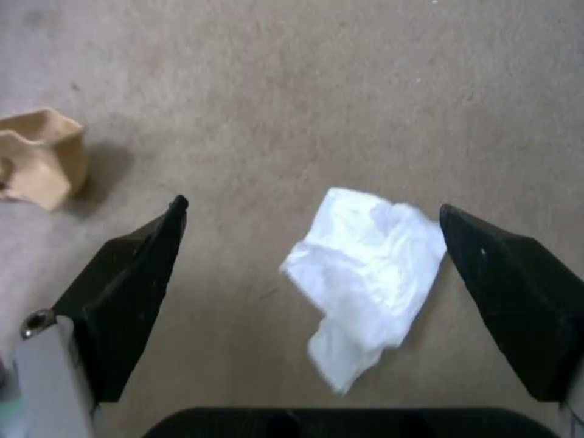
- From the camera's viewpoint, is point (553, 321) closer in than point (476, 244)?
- Yes.
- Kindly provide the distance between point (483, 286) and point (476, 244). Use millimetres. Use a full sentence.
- The 3D distance between point (483, 286) and point (476, 244) comes to 10 mm.
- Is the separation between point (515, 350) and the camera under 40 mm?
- No.
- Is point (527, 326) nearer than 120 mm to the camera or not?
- Yes.
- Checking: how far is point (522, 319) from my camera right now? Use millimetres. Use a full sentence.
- Seen from the camera, point (522, 319) lies at a depth of 81 mm.
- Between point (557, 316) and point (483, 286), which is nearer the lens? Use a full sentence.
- Of point (483, 286) and point (557, 316), the shallower in depth is point (557, 316).
